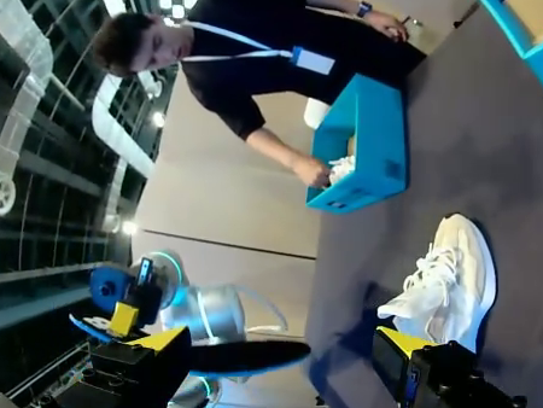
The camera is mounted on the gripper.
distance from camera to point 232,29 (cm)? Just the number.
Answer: 58.8
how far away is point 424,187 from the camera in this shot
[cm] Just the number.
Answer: 46.5
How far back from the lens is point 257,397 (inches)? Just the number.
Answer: 72.3
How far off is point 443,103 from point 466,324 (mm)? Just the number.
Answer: 436
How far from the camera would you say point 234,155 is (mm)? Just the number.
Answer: 2011
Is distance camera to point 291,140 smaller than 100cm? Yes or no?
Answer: no
